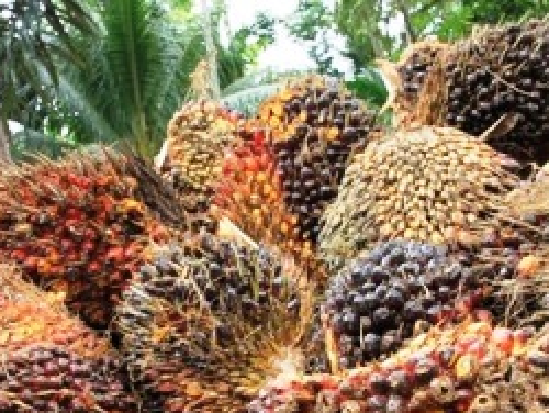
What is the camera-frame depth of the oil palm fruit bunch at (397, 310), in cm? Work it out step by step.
Opposite edges: (335, 355), (466, 263)
Actual size across the view ≈ 29.3 cm
Apparent size = √((466 - 335)² + (355 - 263)²) = 160 px
Focal length ≈ 1010 px
Depth = focal length · actual size / apparent size = 1010 · 29.3 / 160 = 185.0 cm
